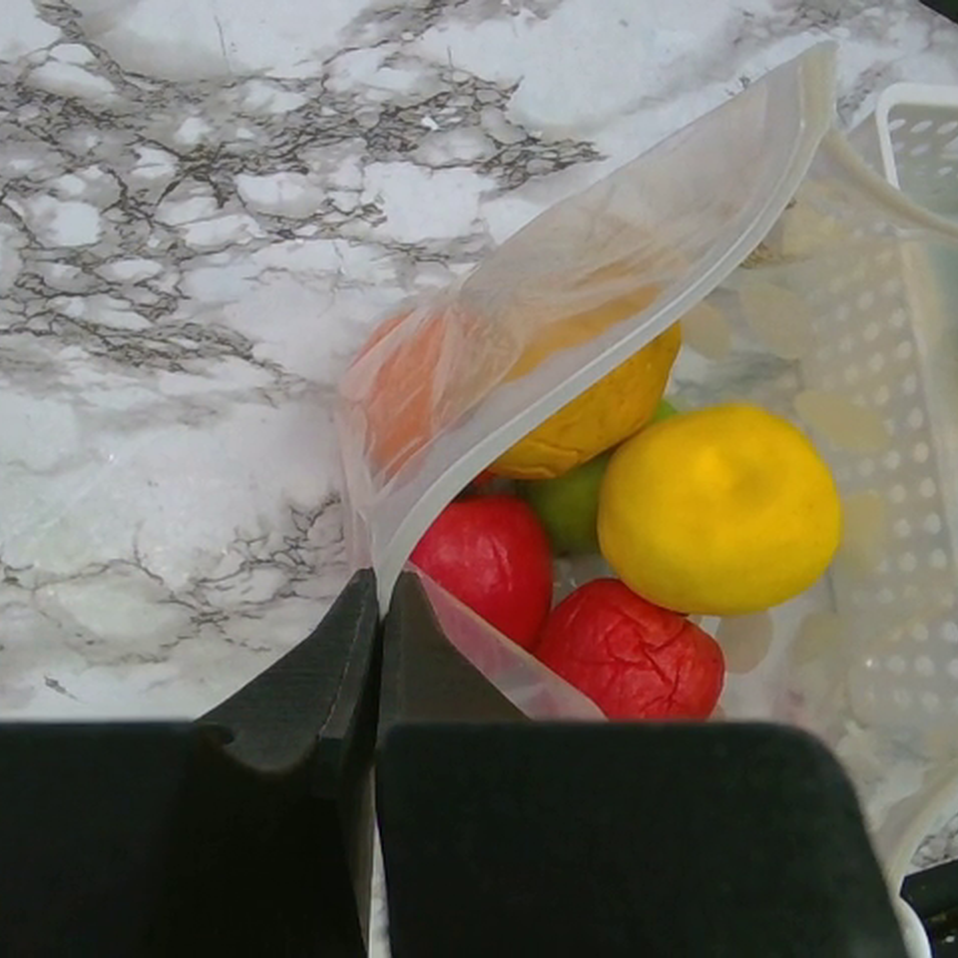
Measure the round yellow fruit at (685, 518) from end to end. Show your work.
Physical size ≈ 7.6 cm
Edges: (600, 536), (835, 489)
Size in the image = √((835 − 600)² + (536 − 489)²) = 240 px
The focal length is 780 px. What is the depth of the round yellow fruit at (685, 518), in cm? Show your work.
Depth = focal length × physical size ÷ size in the image = 780 × 7.6 ÷ 240 = 24.7 cm
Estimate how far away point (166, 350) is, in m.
0.336
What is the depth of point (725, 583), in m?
0.243
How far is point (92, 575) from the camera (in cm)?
31.5
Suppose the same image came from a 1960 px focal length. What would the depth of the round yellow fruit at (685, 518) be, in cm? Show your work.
Depth = focal length × physical size ÷ size in the image = 1960 × 7.6 ÷ 240 = 62.1 cm
